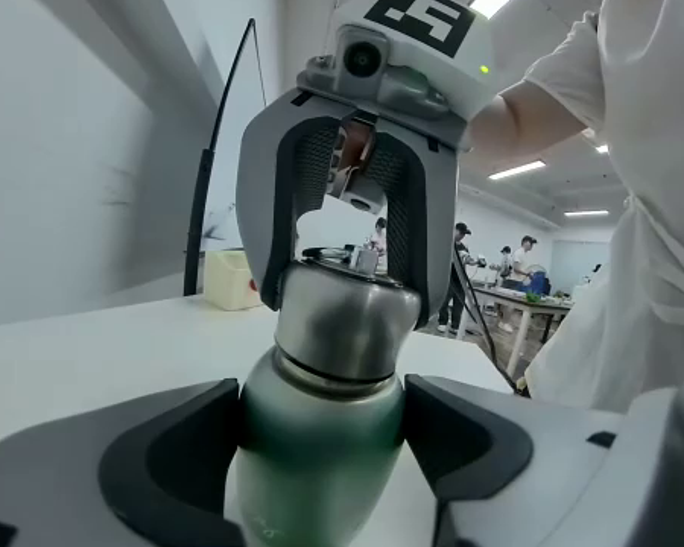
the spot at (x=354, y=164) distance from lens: 14.0 centimetres
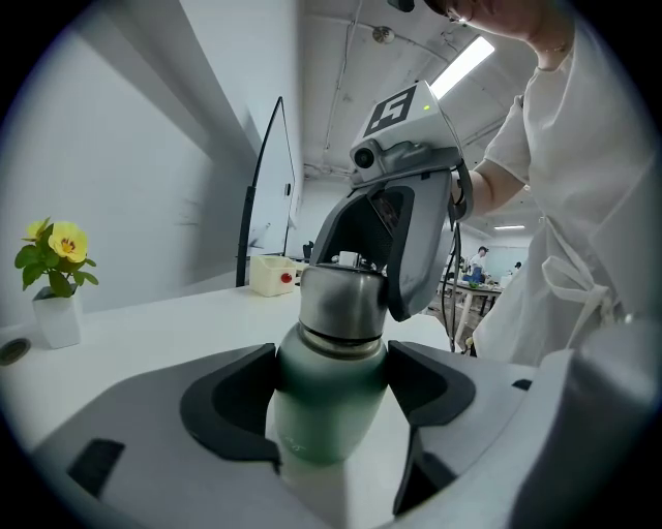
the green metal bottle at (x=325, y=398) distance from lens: 7.3 centimetres
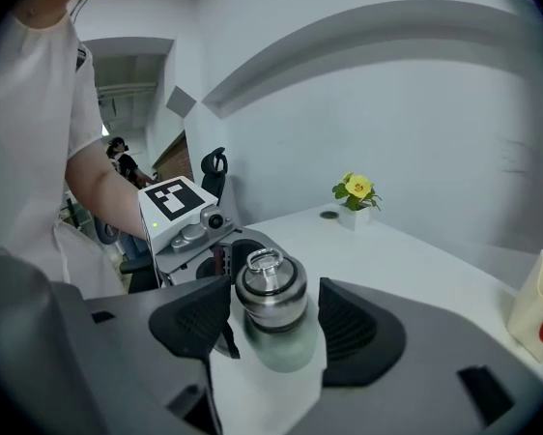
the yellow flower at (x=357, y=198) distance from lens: 31.4 centimetres
